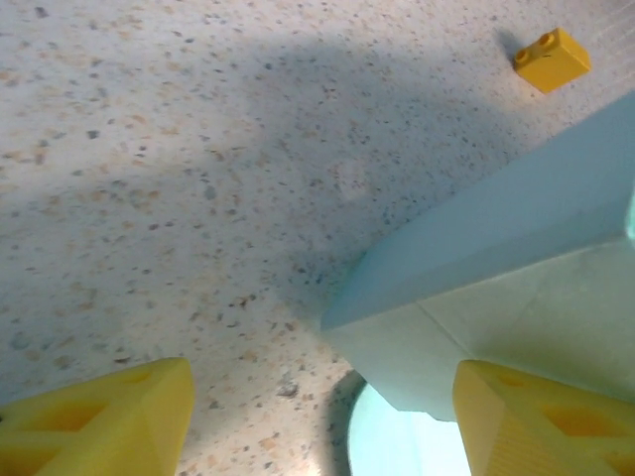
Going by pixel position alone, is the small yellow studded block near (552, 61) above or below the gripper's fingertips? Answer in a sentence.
The small yellow studded block near (552, 61) appears above the gripper's fingertips in the photo.
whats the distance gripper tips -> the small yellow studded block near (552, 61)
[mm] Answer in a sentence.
The separation between the fingertips and the small yellow studded block near (552, 61) measures 275 mm.
